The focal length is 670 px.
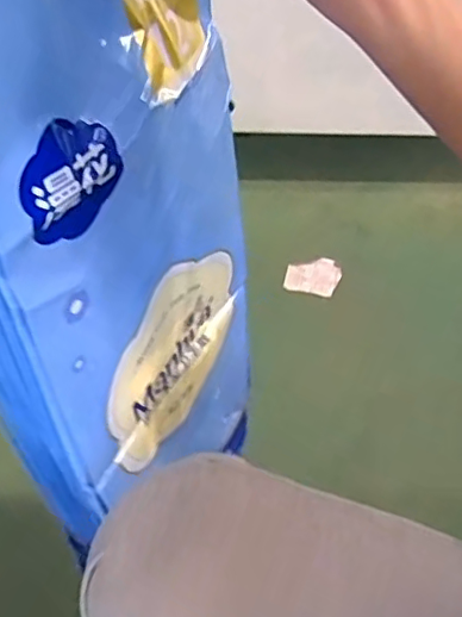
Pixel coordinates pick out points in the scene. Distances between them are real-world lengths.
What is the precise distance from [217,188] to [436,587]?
27.2cm

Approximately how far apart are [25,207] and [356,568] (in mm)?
240

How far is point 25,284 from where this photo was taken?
0.319 meters

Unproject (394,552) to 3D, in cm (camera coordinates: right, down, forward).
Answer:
(8.7, 12.7, 37.4)

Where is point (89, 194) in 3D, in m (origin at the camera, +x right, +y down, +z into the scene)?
(-0.070, -0.058, 0.330)

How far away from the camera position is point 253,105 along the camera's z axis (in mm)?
1246

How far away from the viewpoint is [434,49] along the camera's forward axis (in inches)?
11.32

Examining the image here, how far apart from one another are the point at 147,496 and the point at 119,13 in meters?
0.243

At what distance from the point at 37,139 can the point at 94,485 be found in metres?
0.232

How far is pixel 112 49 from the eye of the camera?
31.5 centimetres

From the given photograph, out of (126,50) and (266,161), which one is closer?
(126,50)

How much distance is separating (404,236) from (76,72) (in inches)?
39.83

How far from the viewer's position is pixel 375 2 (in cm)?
26.1

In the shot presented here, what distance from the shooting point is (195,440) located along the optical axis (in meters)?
0.622

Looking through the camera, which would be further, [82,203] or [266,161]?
[266,161]

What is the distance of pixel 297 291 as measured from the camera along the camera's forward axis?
1.172 metres

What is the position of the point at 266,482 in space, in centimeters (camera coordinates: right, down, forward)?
(1.8, 8.9, 36.3)

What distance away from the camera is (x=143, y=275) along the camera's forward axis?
0.409 m

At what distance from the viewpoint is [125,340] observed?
1.362 feet
